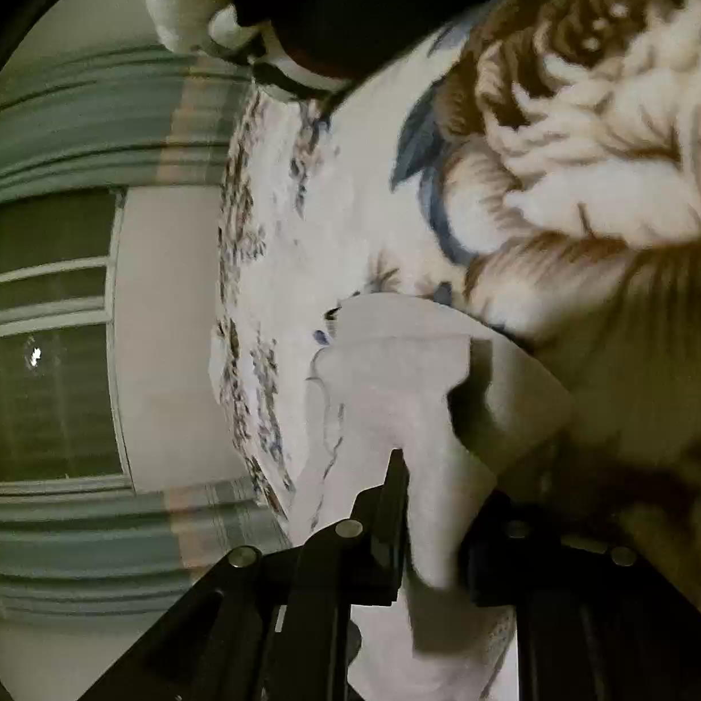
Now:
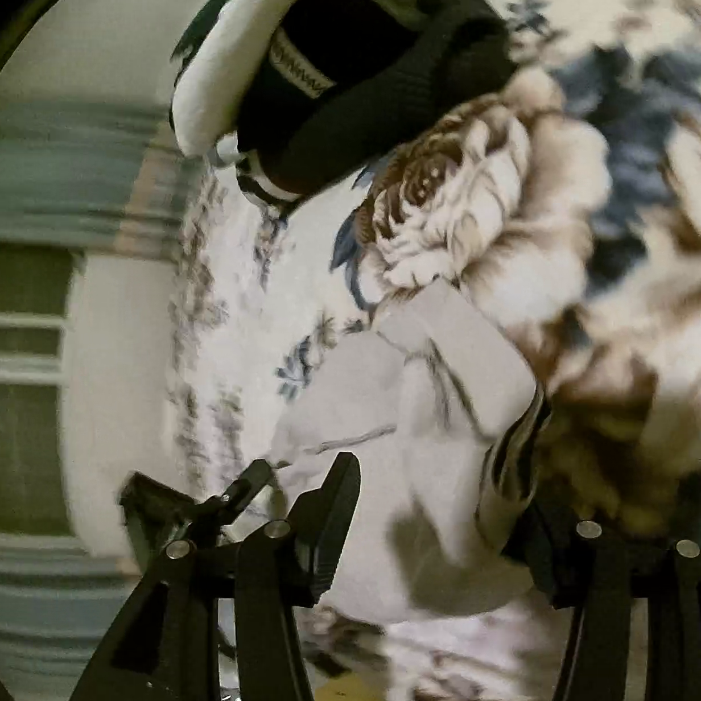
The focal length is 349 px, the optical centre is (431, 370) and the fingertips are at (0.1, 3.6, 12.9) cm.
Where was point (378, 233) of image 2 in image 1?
[488, 115]
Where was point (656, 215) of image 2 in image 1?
out of view
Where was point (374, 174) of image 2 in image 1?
[469, 26]
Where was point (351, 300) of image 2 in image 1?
[431, 242]
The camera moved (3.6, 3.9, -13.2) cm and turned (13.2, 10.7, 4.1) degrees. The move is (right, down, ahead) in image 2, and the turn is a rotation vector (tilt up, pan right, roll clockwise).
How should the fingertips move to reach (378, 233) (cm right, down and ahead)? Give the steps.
In image 1: (488, 115)
Lens distortion: too large to triangulate
Estimated depth ≈ 26.2 cm
Right of the camera ≈ -4.3 cm
Down from the camera ≈ -11.0 cm
From the fingertips = (right, down, depth) - fingertips = (-4.3, -11.0, 26.2) - (0.1, 3.6, 12.9) = (-4.4, -14.6, 13.3) cm
Would the fingertips close on that exact spot? no
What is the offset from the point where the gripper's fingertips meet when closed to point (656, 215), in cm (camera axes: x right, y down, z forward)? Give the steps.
In image 1: out of view, so can't triangulate
Estimated depth ≈ 11.6 cm
Right of the camera ≈ 9.6 cm
Down from the camera ≈ -6.7 cm
From the fingertips = (right, down, depth) - fingertips = (9.6, -6.7, 11.6) - (0.1, 3.6, 12.9) = (9.5, -10.3, -1.3) cm
Would the fingertips close on that exact spot? no
